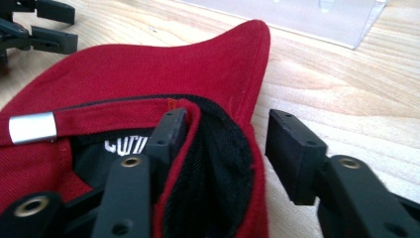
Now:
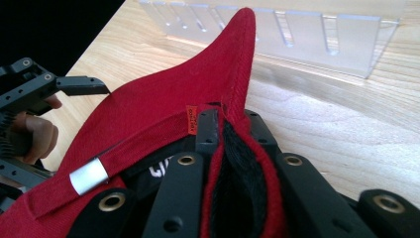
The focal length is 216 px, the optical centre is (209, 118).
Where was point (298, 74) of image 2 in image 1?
[279, 40]
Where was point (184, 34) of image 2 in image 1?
out of view
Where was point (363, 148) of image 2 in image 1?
[348, 119]
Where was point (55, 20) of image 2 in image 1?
out of view
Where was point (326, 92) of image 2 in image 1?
[309, 59]
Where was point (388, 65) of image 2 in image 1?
[376, 40]
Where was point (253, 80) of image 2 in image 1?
hidden
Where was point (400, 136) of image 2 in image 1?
[389, 108]
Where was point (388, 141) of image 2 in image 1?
[376, 113]
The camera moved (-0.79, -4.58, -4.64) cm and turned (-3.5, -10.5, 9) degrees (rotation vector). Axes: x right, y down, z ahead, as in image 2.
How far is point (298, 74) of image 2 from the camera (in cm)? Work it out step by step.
Match in image 1: (279, 40)
Lens distortion: small
Without the rotation = (279, 40) rotated by (3.5, 10.5, -9) degrees = (312, 4)
Shift in y = 4 − 74 = -70 px
Pixels from centre = 4 − 118 = -114 px
Depth = (focal length × move down − pixels from centre × move ahead) / shift = (216 × (-4.58) − (-114) × (-4.64)) / (-70) = (-989.28 − 528.96) / (-70) = -1518.24 / (-70) = 21.7 cm
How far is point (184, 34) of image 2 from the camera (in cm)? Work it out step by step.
Match in image 1: out of view, so can't triangulate
Estimated depth ≈ 30.8 cm
